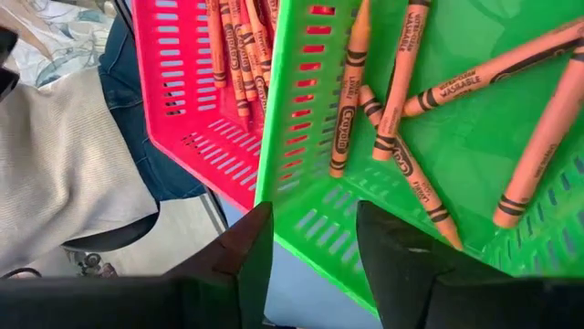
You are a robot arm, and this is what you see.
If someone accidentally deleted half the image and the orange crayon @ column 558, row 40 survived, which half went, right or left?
left
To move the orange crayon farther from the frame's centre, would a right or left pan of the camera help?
left
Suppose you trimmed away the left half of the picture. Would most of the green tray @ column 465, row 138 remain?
yes
